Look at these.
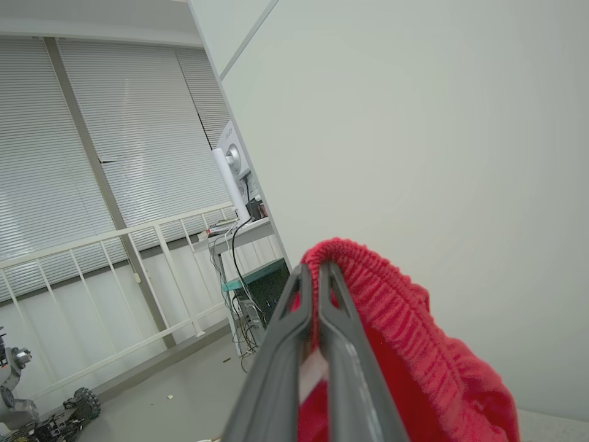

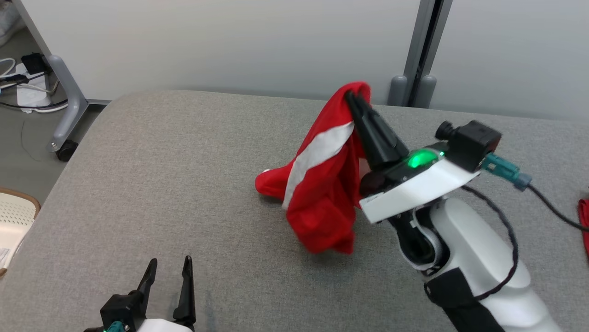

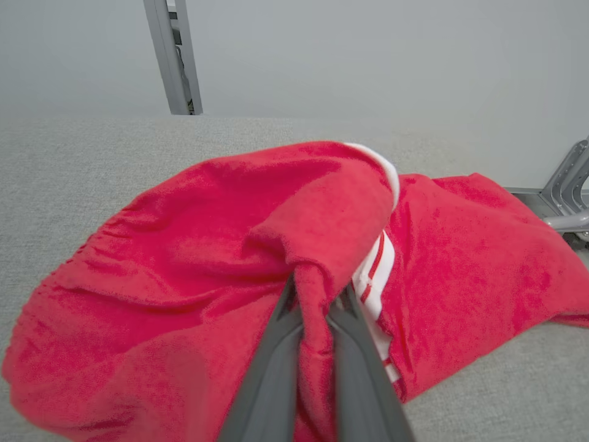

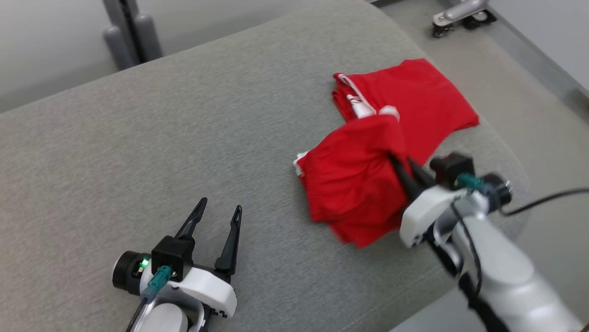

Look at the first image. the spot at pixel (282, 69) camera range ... 71.8cm
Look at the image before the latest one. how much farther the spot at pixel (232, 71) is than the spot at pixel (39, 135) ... 26.3cm
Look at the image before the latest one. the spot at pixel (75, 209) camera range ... 22.9cm
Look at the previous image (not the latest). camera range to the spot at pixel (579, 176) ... 76.5cm
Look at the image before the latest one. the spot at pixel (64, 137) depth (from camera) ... 30.8cm
